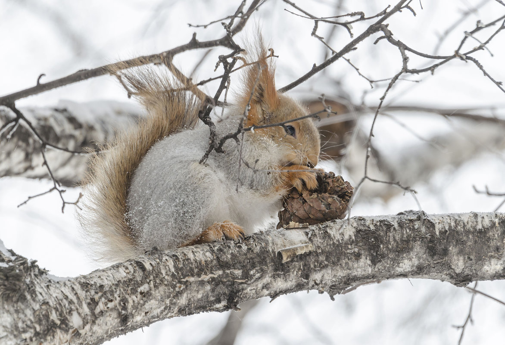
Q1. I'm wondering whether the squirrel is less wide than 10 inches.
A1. yes

